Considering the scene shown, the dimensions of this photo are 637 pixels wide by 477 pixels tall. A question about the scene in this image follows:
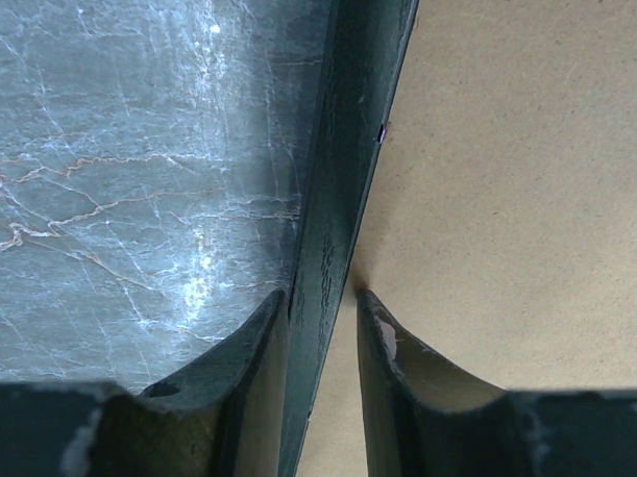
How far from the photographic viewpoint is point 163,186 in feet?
0.44

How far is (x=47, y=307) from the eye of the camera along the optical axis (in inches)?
6.55

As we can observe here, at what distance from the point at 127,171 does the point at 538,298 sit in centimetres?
13.8

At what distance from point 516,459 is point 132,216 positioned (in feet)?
0.43

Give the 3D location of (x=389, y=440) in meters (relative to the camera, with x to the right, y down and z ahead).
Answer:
(0.011, 0.032, 0.071)

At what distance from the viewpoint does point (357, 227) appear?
13.8 cm

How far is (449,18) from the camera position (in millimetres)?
98

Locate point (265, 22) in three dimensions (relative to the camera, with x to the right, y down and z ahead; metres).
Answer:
(-0.012, -0.050, 0.104)

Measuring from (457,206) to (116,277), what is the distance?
0.12 meters

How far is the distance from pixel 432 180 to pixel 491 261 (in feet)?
0.12

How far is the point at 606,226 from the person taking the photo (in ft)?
0.43

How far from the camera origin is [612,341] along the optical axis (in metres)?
0.17

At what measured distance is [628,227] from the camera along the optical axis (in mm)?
133

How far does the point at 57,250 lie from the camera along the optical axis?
0.15 meters

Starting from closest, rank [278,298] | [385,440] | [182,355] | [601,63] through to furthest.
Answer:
[385,440] → [601,63] → [278,298] → [182,355]

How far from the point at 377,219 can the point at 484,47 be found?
55 mm

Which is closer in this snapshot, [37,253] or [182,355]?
[37,253]

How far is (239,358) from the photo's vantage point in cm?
8.9

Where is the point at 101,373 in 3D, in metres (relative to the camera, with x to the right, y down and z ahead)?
(-0.093, 0.058, 0.194)

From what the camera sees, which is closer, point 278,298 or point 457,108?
point 457,108

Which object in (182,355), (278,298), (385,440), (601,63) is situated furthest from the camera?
(182,355)

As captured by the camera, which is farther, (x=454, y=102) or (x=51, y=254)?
(x=51, y=254)

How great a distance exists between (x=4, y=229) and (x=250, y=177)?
0.266ft
